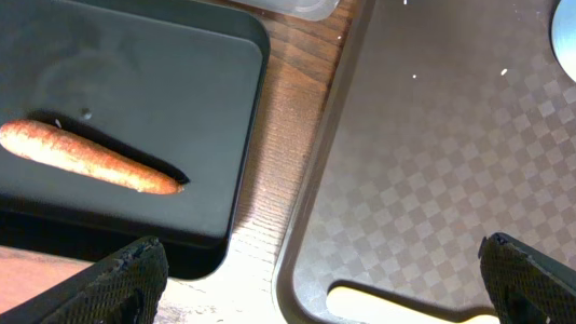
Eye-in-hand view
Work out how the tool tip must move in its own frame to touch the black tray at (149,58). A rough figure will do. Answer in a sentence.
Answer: That's 135 millimetres to the left, 2 millimetres up and 201 millimetres forward.
